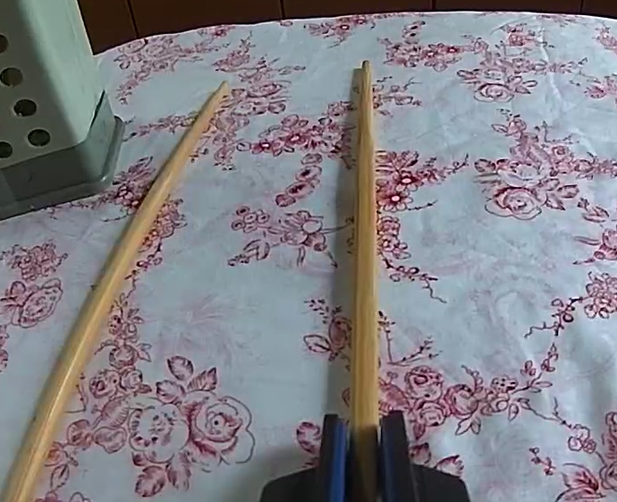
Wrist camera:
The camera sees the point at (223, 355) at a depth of 5.7 inches.
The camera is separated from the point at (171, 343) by 6.0 inches.
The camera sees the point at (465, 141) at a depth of 8.0 inches.
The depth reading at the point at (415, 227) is 6.8 inches.
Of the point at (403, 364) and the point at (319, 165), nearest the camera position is the point at (403, 364).
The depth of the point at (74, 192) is 8.1 inches.
